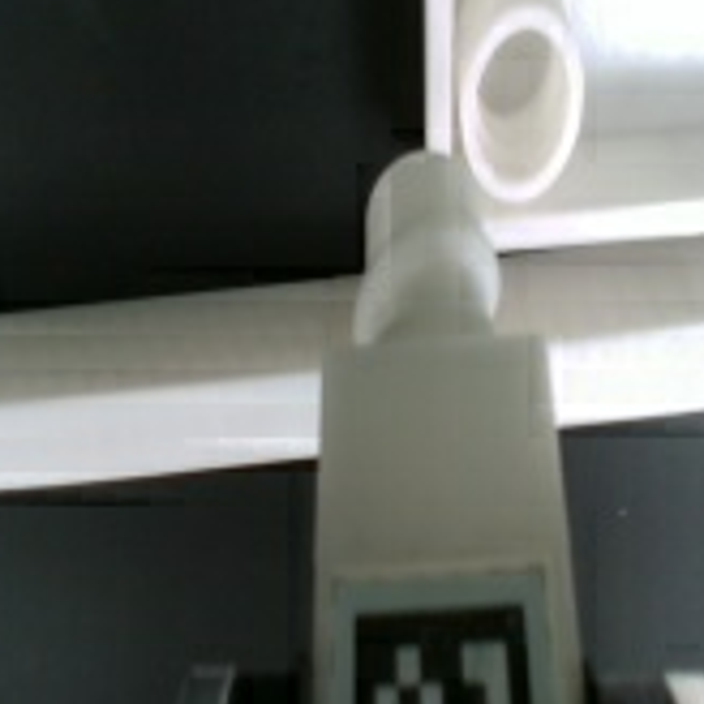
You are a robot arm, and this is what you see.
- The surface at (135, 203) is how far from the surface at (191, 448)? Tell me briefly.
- Just about 0.049 m.
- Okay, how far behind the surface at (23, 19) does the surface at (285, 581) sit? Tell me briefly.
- Estimated 0.078 m.
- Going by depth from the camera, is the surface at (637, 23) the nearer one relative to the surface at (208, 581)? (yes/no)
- Yes
